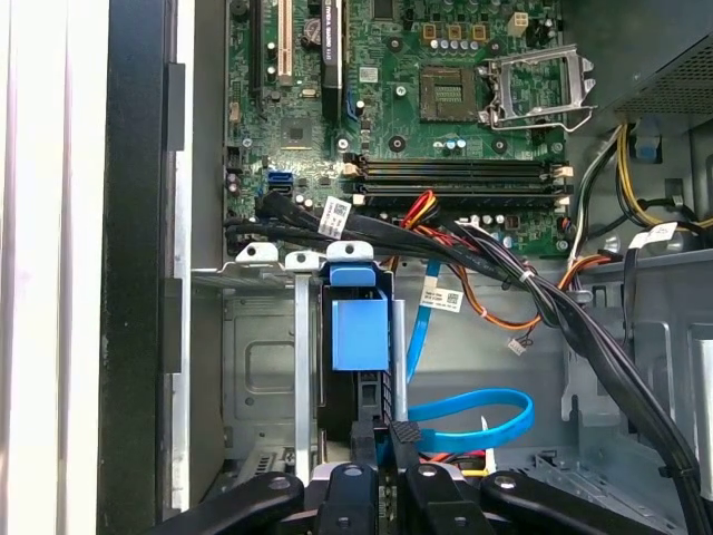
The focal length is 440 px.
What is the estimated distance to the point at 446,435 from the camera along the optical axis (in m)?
0.162

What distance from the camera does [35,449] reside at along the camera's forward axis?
301 mm

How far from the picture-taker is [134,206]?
14.5cm

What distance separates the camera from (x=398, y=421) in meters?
0.160

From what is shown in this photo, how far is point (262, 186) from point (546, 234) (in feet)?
0.671

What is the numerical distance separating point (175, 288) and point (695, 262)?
0.232 m

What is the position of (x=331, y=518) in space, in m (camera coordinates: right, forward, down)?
(-0.004, 0.088, 0.049)

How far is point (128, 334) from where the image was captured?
14.2 centimetres

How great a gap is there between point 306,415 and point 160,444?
5.0cm

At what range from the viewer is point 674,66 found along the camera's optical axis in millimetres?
240

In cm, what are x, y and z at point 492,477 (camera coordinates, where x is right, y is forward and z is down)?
(3.5, 11.0, 5.1)

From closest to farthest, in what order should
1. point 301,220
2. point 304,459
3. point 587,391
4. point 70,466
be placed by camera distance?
1. point 304,459
2. point 301,220
3. point 587,391
4. point 70,466

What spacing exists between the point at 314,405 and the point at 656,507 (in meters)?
0.207

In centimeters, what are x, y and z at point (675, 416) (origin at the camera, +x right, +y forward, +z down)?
(16.1, 21.9, 7.2)

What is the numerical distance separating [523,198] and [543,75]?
105 millimetres

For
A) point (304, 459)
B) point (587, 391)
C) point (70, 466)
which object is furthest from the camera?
point (70, 466)

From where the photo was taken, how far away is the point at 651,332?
0.788ft

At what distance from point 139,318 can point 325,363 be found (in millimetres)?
67

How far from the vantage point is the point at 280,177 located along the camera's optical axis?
0.989 feet

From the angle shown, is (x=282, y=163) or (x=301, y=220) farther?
(x=282, y=163)

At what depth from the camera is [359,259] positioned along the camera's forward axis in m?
0.164

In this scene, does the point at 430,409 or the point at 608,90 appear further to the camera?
the point at 608,90

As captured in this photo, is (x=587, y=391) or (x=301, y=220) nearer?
(x=301, y=220)
